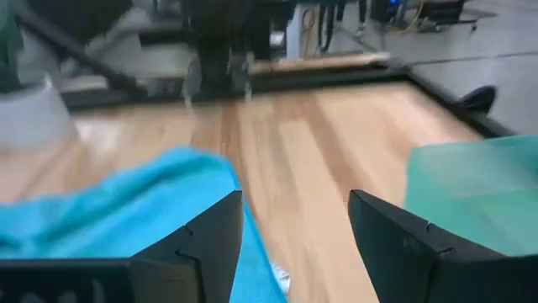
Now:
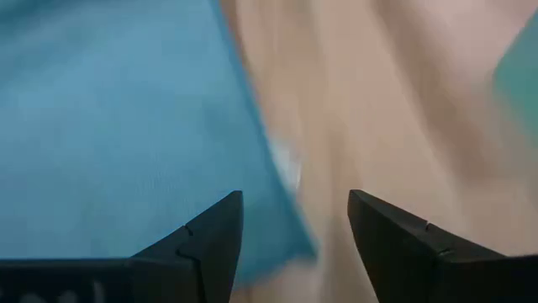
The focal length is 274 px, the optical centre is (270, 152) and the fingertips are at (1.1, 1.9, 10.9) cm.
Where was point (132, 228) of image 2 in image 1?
out of view
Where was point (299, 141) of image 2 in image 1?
[290, 267]
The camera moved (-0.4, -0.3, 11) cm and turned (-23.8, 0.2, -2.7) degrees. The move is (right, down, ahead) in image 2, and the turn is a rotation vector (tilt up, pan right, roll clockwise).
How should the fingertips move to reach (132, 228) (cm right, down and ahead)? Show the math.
Same point in image 1: out of view, so can't triangulate
Estimated depth ≈ 10.8 cm
Right of the camera = (x - centre x) × depth / focal length = (132 - 270) × 10.8 / 274 = -5.4 cm
Down from the camera = (y - centre y) × depth / focal length = (228 - 152) × 10.8 / 274 = 3.0 cm
Offset = (right, down, depth) - fingertips = (-5.4, 3.0, 10.8) - (1.1, 1.9, 10.9) = (-6.5, 1.1, -0.1) cm
Between the fingers? no
